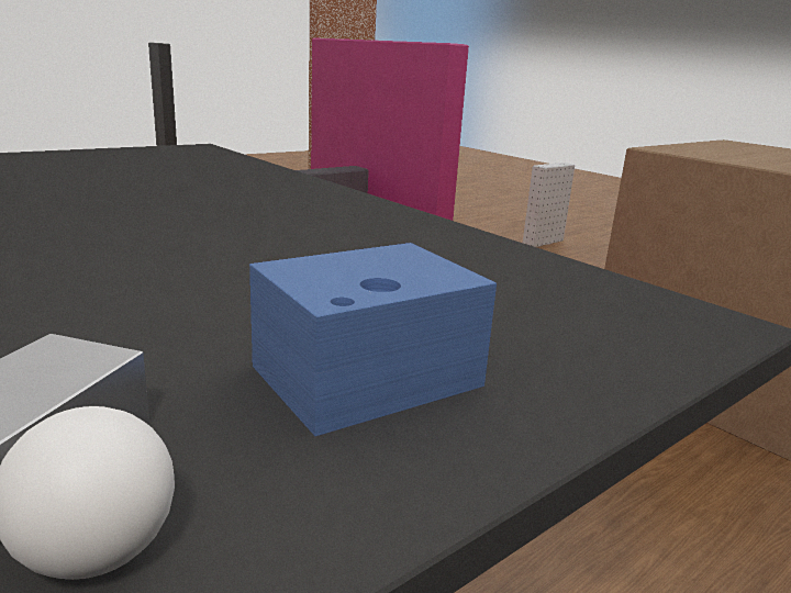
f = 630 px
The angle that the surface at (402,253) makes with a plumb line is 90°.
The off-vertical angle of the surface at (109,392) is 0°.
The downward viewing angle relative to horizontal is 21°.
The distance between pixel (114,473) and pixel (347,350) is 5.7 in.
